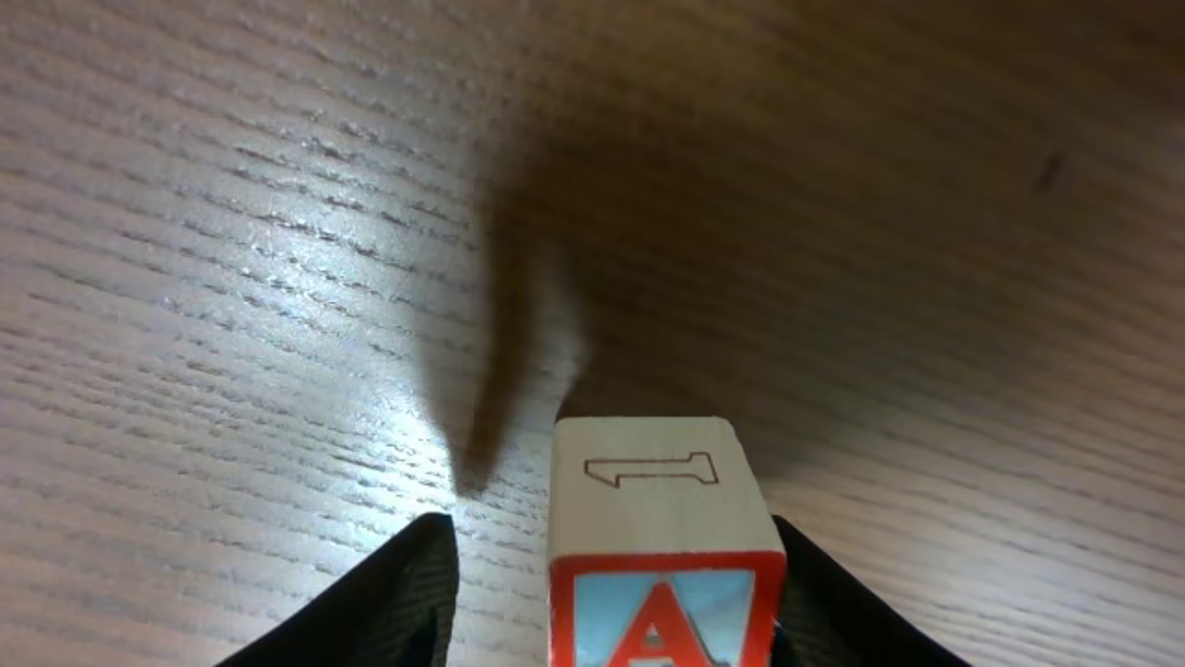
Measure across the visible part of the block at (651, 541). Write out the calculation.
Physical span ≈ 2.9 cm
Opposite edges: (548, 541), (780, 541)
Span in the image = 780 - 548 = 232 px
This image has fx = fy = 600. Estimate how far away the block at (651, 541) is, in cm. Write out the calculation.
Distance from the camera = focal length × physical span / span in the image = 600 × 2.9 / 232 = 7.5 cm
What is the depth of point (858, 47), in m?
0.077
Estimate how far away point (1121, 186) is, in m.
0.086
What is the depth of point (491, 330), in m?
0.092
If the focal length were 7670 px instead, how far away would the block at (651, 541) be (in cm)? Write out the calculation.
Distance from the camera = focal length × physical span / span in the image = 7670 × 2.9 / 232 = 95.9 cm
